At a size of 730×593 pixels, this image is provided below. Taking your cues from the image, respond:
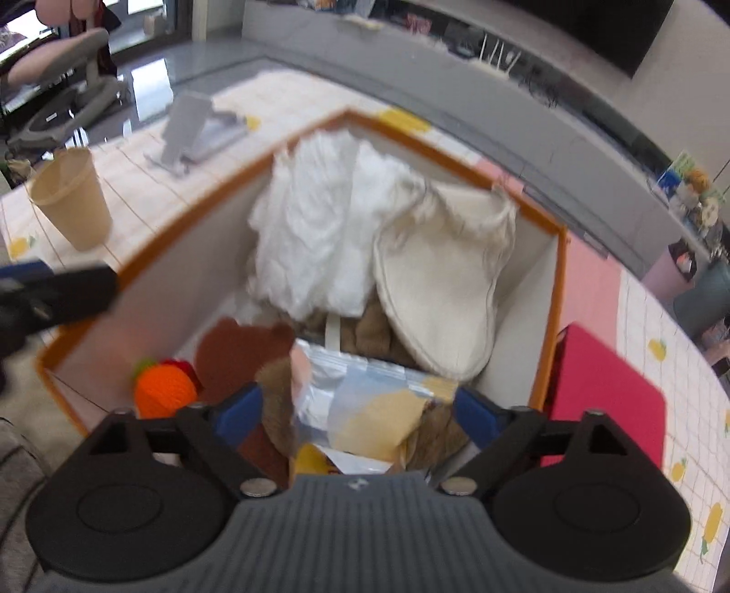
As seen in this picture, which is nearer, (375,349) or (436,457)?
(436,457)

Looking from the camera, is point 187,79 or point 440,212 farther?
point 187,79

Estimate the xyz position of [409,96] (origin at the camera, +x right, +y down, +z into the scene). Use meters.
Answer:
(0.250, -1.073, 1.493)

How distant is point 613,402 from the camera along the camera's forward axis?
159mm

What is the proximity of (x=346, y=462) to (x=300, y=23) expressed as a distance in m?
2.194

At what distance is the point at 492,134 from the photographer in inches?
55.00

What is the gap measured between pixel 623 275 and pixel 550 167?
118.0 centimetres

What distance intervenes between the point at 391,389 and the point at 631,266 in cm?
162.5

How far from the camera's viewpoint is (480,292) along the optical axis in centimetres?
27.0

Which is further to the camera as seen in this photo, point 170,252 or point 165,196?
point 165,196

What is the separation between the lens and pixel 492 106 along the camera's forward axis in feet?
4.266

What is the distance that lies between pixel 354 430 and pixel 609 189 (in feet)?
5.422

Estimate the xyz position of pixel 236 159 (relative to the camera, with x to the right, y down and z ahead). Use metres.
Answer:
(-0.148, -0.174, 0.360)

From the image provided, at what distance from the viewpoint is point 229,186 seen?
186 millimetres

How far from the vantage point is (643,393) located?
0.552 ft

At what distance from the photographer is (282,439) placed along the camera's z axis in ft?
0.573

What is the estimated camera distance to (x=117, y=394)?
6.94 inches

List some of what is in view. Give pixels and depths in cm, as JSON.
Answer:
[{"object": "cream fabric bag", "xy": [442, 274], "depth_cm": 25.2}, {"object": "brown plush", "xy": [374, 333], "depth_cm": 22.9}, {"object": "orange crocheted ball", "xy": [164, 392], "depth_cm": 17.6}, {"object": "orange-rimmed box", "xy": [559, 292], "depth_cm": 19.8}, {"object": "crinkled foil snack packet", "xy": [374, 402], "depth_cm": 16.1}, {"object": "white crumpled cloth", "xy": [315, 237], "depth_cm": 19.9}]
